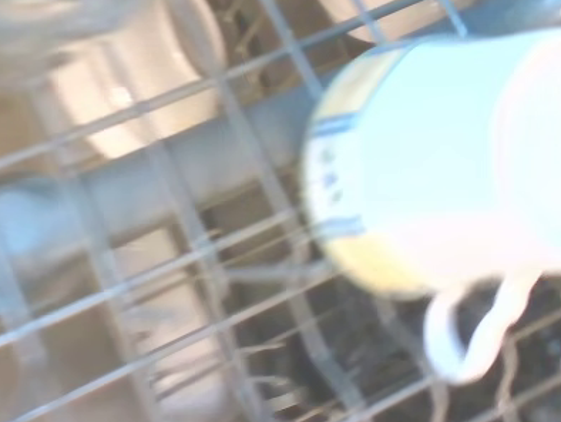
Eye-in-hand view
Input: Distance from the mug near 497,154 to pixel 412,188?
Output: Around 0.033 meters
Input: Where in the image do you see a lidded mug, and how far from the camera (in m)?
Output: Not in the image
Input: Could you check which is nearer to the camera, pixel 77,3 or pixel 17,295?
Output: Pixel 77,3
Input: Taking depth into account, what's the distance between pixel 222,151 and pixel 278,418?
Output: Around 0.415 meters
